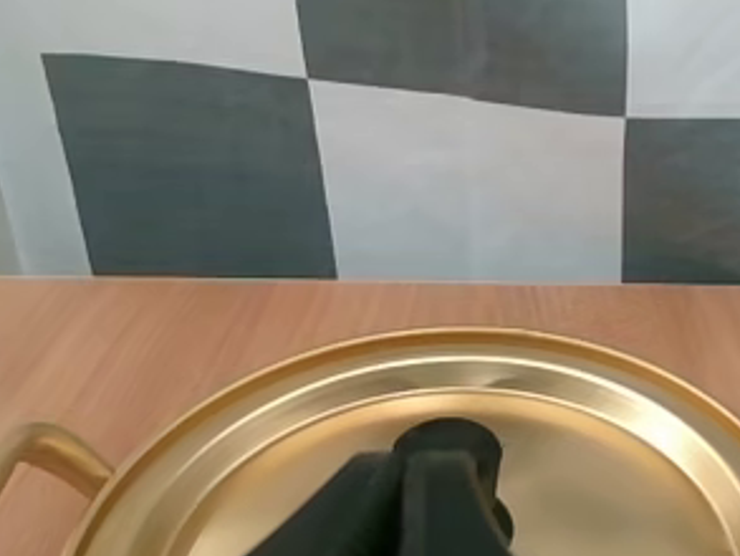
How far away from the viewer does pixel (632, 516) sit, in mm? 236 millimeters
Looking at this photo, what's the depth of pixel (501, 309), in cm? 44.9 centimeters
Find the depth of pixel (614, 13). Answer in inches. 16.5 inches
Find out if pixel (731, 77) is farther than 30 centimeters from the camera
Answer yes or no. yes
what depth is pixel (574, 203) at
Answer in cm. 45.2 centimeters
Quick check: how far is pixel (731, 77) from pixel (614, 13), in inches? 2.3 inches
